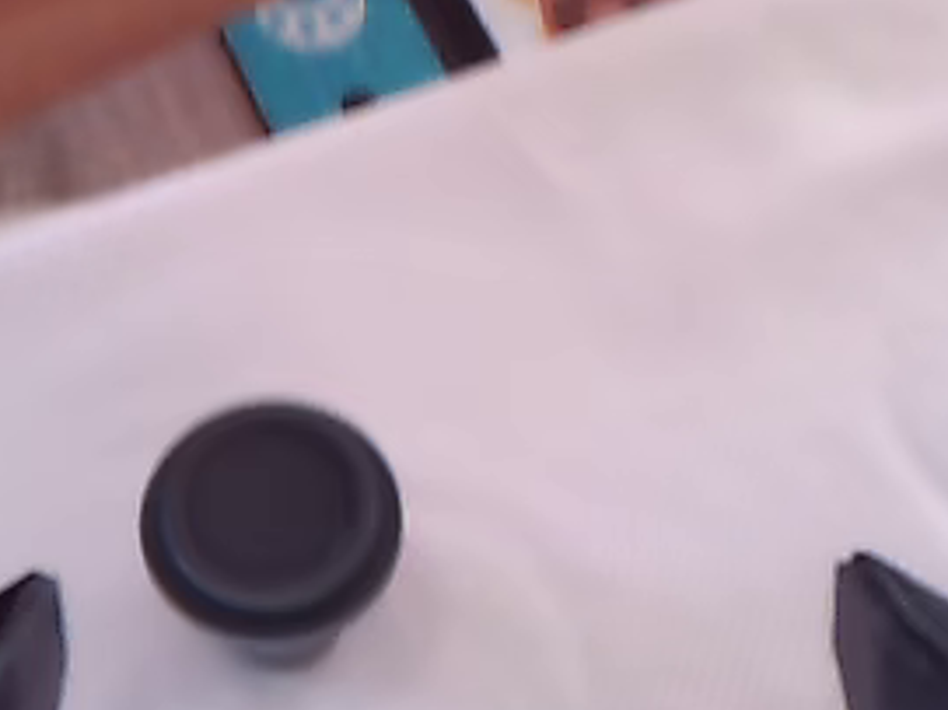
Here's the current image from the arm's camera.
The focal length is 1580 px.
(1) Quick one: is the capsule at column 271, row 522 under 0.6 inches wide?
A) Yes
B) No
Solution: B) No
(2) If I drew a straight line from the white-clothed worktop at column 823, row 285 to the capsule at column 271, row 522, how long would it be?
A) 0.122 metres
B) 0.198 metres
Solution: A) 0.122 metres
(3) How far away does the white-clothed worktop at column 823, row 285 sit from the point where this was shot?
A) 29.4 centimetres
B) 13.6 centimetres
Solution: A) 29.4 centimetres
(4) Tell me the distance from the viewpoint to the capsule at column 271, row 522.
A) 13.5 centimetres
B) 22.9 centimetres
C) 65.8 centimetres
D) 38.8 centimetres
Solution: B) 22.9 centimetres
